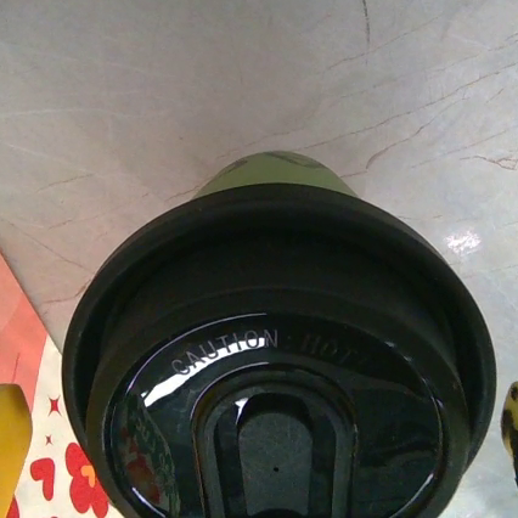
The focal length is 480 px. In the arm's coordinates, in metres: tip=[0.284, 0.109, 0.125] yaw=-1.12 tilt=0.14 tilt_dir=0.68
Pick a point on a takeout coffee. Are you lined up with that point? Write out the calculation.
Takeout coffee: pixel (282, 348)
Spot straight below the gripper: (264, 408)
Offset right in the image ≈ 0.003 m
Offset up in the image ≈ 0.020 m
Image right, in the arm's axes = (cos(yaw), sin(yaw)) = (cos(-1.12), sin(-1.12)) = (0.436, -0.900)
Image up, in the arm's axes = (-sin(yaw), cos(yaw)) = (0.900, 0.436)
Move = offset right · image right + offset up · image up = 0.003 · (0.436, -0.900) + 0.020 · (0.900, 0.436) = (0.019, 0.006) m
Goal = tip + move = (0.284, 0.109) + (0.019, 0.006) = (0.303, 0.115) m
Distance to move = √(0.019² + 0.006²) = 0.01992 m
Lined up (within 0.02 m)? 0.01992 < 0.02, so yes
